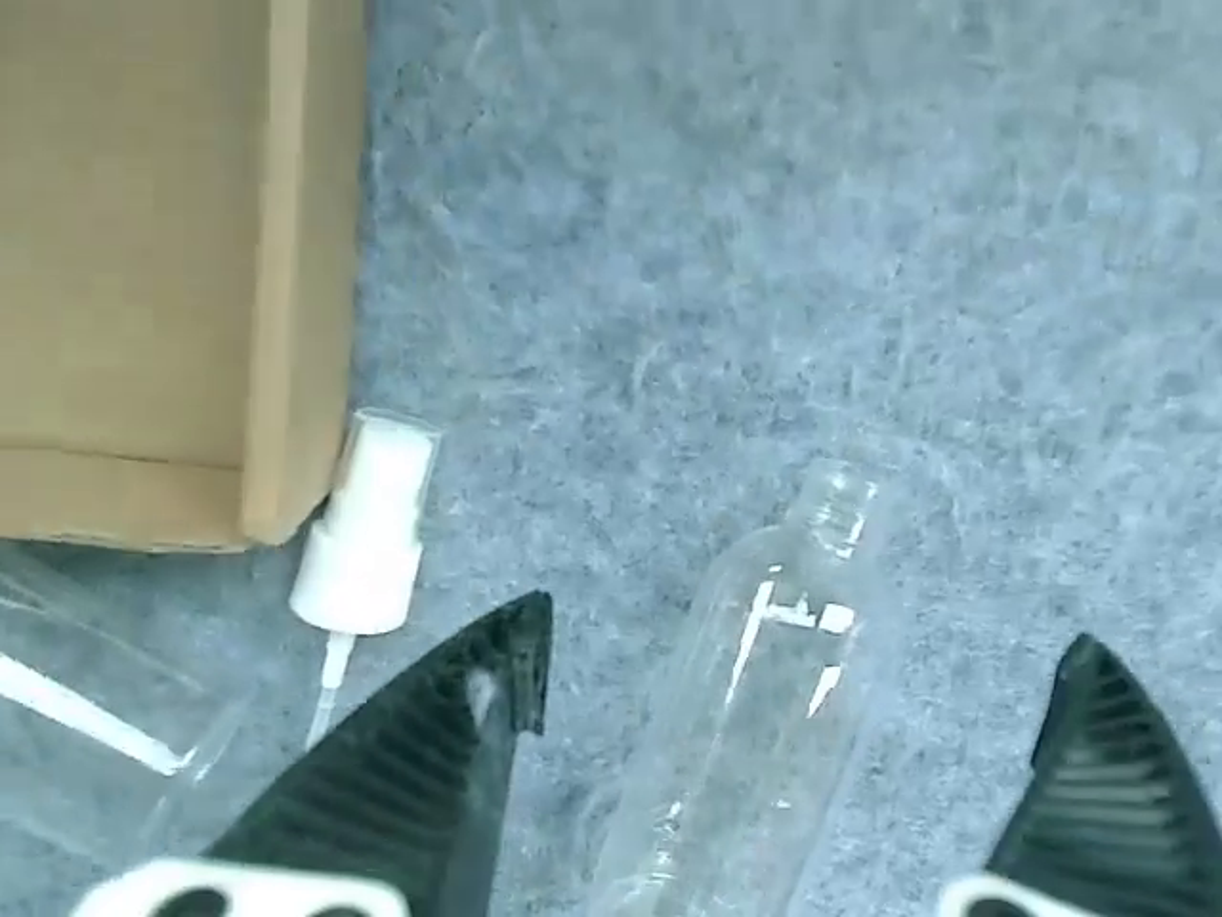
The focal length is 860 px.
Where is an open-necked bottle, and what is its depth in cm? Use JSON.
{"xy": [764, 705], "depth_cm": 19.2}
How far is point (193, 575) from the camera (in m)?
0.183
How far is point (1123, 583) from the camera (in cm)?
18.7
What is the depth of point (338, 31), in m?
0.141
